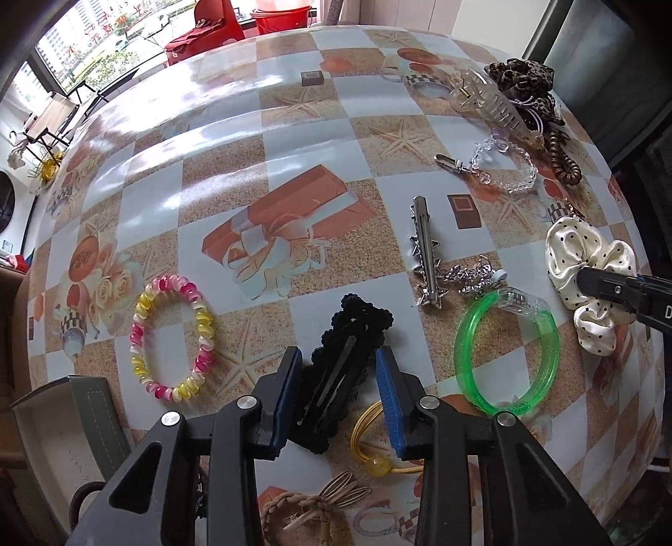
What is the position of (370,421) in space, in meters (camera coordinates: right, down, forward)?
(0.016, 0.066, 0.115)

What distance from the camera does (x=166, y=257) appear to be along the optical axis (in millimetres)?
140

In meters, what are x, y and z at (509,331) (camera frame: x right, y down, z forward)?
(0.105, 0.027, 0.133)

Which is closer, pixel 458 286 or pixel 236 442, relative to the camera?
pixel 236 442

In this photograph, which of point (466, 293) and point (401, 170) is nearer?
point (466, 293)

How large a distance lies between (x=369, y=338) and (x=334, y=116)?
0.163 meters

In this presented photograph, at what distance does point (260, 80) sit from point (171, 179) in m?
0.128

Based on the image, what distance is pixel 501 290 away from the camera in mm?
124

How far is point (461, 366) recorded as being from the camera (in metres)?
0.119

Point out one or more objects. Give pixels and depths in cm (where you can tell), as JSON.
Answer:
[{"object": "black hair clip", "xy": [340, 374], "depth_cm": 11.9}, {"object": "pink-and-yellow coil bracelet", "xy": [172, 336]}, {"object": "green bangle", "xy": [508, 353]}, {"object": "checked tabletop", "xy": [294, 139], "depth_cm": 16.2}]

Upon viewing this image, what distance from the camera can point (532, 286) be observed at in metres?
0.140

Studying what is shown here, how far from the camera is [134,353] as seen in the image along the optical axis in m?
0.118

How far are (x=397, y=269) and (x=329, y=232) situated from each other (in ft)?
0.144

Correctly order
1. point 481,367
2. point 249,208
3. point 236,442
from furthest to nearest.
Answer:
point 249,208, point 481,367, point 236,442

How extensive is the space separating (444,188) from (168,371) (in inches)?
8.23

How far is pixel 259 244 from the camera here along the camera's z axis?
0.469 ft

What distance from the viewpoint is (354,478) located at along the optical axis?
11.3 centimetres

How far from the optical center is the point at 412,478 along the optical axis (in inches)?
4.42
